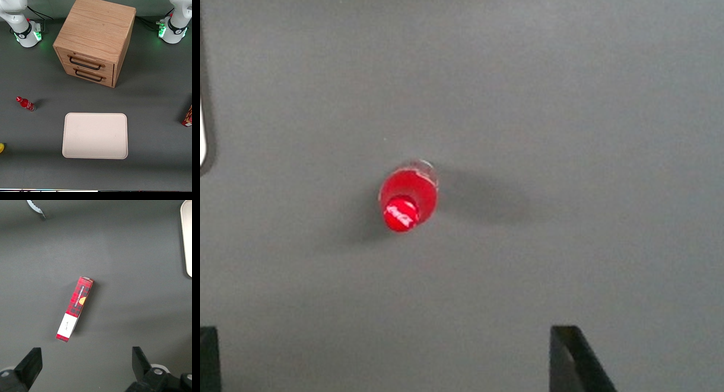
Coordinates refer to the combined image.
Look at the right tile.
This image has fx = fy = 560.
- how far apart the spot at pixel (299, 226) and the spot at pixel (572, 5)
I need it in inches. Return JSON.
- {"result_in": 15.0}
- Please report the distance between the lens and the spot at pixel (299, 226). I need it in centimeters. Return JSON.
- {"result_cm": 61.5}
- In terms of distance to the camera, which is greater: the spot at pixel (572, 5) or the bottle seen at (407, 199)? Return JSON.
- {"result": "spot at pixel (572, 5)"}
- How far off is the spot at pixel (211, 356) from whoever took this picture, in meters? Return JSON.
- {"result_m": 0.139}
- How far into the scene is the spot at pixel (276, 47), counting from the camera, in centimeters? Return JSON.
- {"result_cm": 58.2}
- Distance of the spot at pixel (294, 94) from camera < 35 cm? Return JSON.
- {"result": false}
